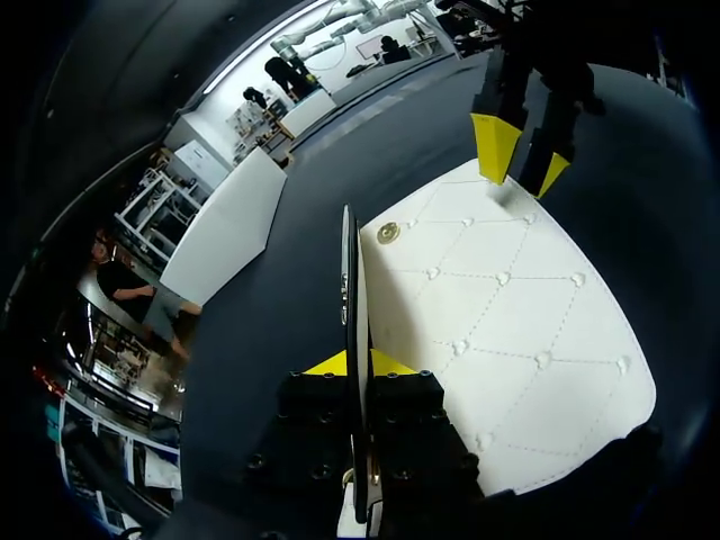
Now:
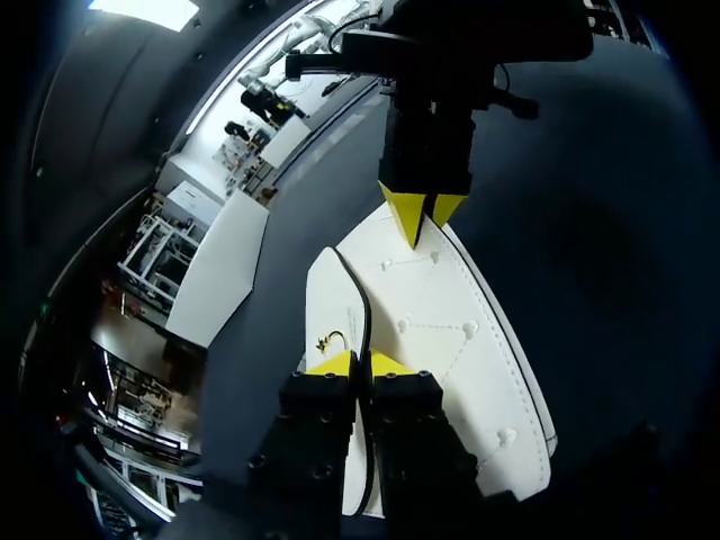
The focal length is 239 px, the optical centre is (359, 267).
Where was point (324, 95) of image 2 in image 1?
[349, 76]
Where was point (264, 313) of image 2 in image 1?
[279, 274]
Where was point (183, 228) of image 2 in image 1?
[186, 187]
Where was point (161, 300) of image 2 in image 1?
[153, 256]
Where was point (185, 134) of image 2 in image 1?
[202, 93]
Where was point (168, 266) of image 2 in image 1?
[165, 222]
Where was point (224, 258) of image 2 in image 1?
[238, 212]
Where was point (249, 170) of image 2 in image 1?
[260, 138]
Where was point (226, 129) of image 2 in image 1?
[245, 94]
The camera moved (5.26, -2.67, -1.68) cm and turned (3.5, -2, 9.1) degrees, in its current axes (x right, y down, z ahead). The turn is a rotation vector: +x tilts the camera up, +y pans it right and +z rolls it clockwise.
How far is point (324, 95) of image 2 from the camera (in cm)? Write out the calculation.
In image 1: (349, 76)
Lens distortion: too large to triangulate
Depth by eye ≈ 397.0 cm
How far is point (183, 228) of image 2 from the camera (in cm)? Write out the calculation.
In image 1: (186, 187)
Lens distortion: too large to triangulate
Depth by eye ≈ 337.8 cm
